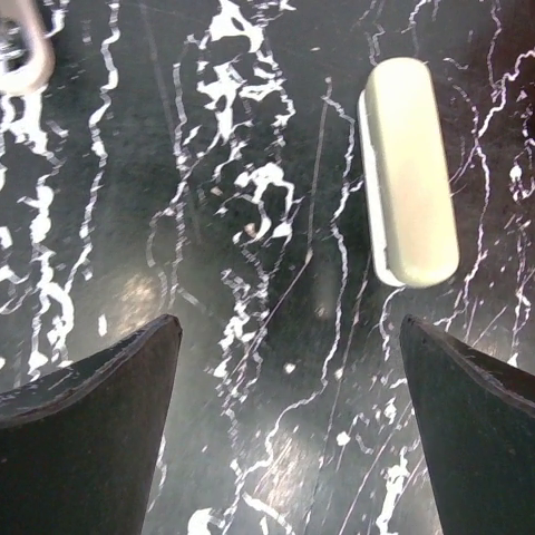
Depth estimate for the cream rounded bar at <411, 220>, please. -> Approx. 0.186 metres.
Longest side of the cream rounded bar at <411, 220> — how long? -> Approx. 0.101 metres.
